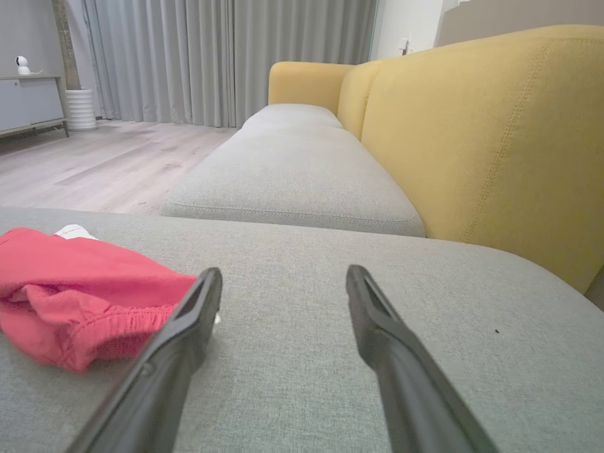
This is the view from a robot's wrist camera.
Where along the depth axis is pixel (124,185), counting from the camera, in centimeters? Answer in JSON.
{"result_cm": 164.4}
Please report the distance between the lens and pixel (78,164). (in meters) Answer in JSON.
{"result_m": 1.944}
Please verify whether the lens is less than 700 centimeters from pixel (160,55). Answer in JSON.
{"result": true}
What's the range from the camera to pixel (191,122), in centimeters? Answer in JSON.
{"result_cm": 371.4}
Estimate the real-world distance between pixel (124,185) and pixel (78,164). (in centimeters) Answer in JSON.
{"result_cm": 60.8}
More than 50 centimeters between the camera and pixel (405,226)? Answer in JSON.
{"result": true}
